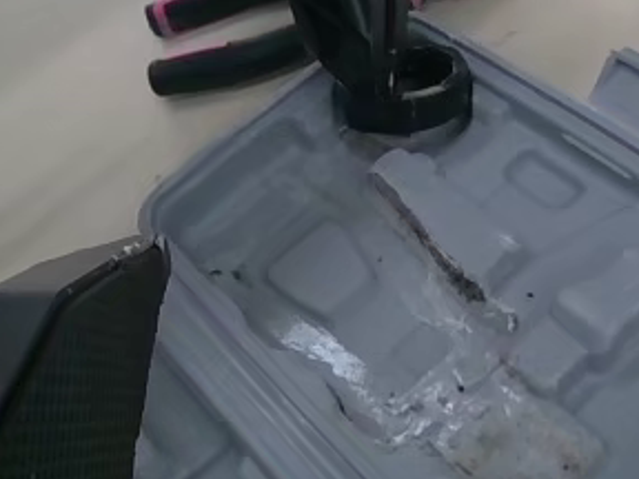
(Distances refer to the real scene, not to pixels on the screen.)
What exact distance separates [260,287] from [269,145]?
51 millimetres

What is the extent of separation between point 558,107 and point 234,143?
0.333 ft

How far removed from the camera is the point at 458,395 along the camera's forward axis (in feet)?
0.720

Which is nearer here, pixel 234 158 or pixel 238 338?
pixel 238 338

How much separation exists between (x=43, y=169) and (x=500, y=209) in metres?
0.163

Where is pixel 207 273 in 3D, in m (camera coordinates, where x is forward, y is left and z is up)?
(0.262, 0.033, -0.010)

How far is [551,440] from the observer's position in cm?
20.7

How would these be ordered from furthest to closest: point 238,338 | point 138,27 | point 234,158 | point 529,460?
point 138,27, point 234,158, point 238,338, point 529,460

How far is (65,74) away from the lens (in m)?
0.338

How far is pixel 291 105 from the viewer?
11.02 inches

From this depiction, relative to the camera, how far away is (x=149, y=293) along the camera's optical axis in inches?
3.85

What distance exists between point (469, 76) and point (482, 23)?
0.054 meters

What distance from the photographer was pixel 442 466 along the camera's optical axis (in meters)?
0.211

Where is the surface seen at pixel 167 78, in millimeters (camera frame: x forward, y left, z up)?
(306, 53, 56)

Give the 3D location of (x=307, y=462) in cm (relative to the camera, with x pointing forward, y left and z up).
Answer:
(21.3, 0.3, -5.3)

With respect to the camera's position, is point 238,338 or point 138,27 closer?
point 238,338

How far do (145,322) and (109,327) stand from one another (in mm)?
11

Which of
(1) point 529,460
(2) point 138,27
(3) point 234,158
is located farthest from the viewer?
(2) point 138,27

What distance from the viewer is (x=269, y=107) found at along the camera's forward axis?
278 millimetres

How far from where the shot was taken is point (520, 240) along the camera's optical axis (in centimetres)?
23.8

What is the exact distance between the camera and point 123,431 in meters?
0.089

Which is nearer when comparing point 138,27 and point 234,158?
point 234,158

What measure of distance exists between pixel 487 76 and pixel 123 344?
0.201m
